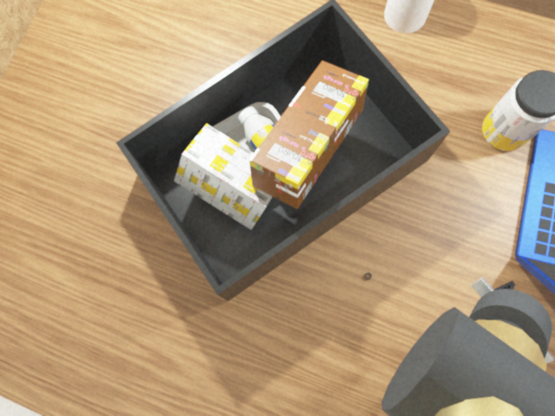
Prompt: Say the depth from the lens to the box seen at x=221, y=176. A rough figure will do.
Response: The distance between the camera and the box seen at x=221, y=176 comes out to 71 centimetres.

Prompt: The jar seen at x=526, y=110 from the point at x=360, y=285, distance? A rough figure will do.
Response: The actual distance between the jar seen at x=526, y=110 and the point at x=360, y=285 is close to 33 centimetres.

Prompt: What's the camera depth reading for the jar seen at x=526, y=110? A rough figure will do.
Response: Seen from the camera, the jar seen at x=526, y=110 lies at a depth of 71 centimetres.

